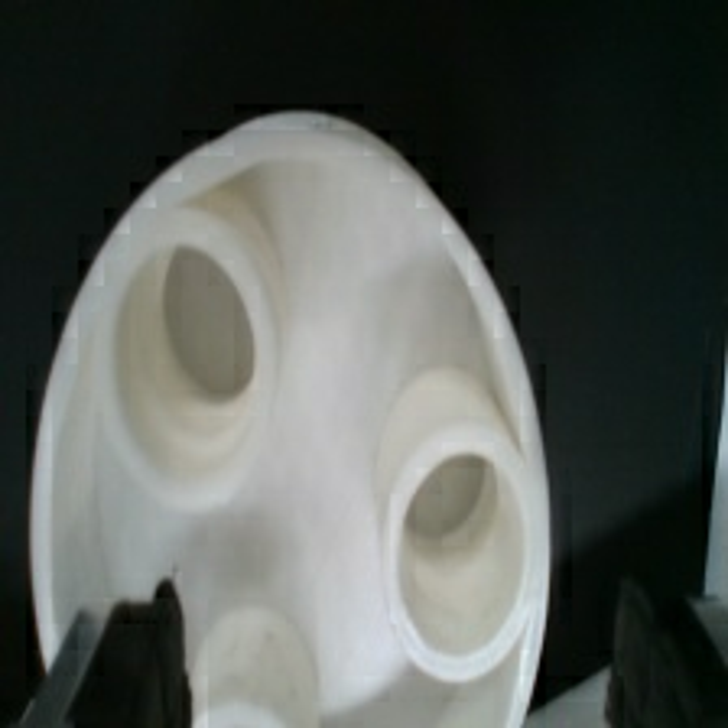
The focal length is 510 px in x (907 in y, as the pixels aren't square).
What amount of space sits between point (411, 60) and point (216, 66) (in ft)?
0.142

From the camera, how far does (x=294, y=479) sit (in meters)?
0.123

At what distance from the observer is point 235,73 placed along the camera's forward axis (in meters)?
0.113

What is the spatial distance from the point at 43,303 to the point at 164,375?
0.033m

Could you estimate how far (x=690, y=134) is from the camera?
0.403ft

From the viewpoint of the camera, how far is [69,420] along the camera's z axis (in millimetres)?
100

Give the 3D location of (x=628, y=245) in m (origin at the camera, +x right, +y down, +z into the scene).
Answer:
(0.064, -0.016, 0.127)

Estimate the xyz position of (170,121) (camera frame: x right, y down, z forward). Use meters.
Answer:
(-0.044, -0.030, 0.114)

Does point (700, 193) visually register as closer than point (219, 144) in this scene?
No

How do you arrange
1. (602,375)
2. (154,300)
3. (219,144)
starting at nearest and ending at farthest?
(219,144), (154,300), (602,375)

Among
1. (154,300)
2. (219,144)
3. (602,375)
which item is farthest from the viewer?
(602,375)

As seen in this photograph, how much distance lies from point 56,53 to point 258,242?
50 mm

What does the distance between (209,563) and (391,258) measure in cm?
6.1

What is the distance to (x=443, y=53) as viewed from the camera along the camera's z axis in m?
0.116

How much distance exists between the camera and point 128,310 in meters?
0.099

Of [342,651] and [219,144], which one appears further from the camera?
[342,651]

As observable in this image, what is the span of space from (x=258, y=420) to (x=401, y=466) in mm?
29

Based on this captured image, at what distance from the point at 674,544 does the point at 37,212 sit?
167mm

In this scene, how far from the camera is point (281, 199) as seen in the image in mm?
110

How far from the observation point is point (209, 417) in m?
0.113

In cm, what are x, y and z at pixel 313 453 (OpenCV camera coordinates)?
(-1.3, 1.3, 12.2)

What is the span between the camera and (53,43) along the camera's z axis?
11.0cm
